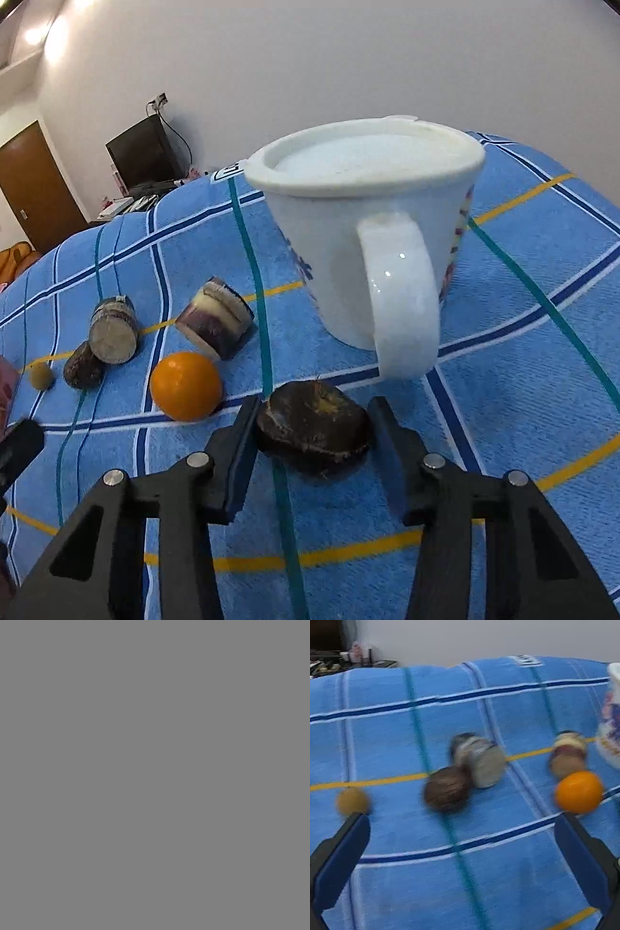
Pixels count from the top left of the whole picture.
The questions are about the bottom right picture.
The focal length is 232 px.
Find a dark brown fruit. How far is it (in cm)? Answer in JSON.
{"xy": [447, 793], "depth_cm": 16.6}
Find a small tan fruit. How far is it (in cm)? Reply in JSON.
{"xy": [351, 801], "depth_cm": 16.3}
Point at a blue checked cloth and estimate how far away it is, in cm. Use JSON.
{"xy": [469, 888], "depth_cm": 13.0}
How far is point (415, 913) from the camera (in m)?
0.114
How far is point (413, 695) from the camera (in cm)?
23.8
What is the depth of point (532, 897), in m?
0.123
